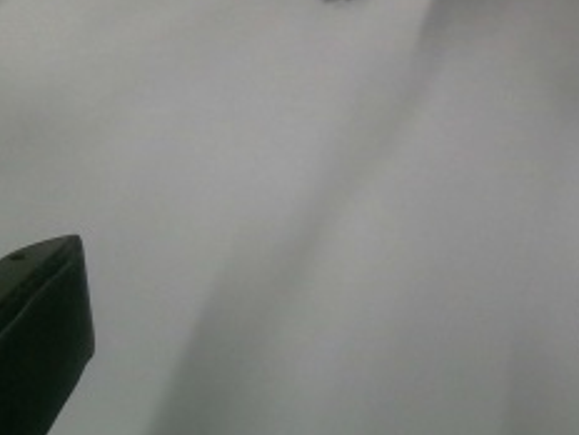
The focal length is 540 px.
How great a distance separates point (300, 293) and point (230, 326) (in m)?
0.024

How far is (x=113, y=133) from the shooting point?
183 millimetres

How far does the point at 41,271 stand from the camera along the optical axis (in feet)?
0.251

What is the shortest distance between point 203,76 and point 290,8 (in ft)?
0.169

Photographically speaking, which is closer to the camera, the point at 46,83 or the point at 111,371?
the point at 111,371

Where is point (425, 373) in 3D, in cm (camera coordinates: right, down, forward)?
(4.0, 4.6, 16.1)

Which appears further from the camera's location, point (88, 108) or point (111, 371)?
point (88, 108)

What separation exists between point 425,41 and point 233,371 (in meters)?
0.154

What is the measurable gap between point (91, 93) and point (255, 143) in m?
0.061

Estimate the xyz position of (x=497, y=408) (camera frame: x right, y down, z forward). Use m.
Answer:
(0.061, 0.056, 0.159)

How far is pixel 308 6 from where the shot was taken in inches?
8.80

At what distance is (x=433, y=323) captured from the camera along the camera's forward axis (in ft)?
0.553

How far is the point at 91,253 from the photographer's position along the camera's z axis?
0.164 m

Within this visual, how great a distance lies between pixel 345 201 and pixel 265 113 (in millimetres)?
44

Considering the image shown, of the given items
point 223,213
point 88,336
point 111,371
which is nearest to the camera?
point 88,336

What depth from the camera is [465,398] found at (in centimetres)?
15.9

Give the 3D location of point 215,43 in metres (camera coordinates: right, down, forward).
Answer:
(-0.028, -0.067, 0.208)

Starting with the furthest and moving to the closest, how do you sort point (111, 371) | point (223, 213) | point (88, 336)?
1. point (223, 213)
2. point (111, 371)
3. point (88, 336)

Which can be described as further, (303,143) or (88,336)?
(303,143)

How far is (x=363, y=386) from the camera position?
0.157 m

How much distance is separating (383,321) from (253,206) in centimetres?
5.5

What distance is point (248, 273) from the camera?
6.60 inches

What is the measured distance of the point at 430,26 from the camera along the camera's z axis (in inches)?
9.00
